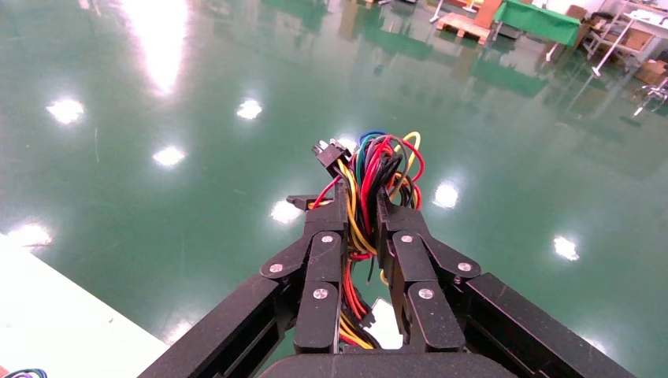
Q1. Range to pixel (299, 112) in m? Number only.
A1. 2.33

Q2. Say the depth of pixel (49, 52). In m, please. Number only.
A2. 2.17

Q3. How far away from the viewer does pixel (203, 224) sit in m? Number only.
A3. 1.42

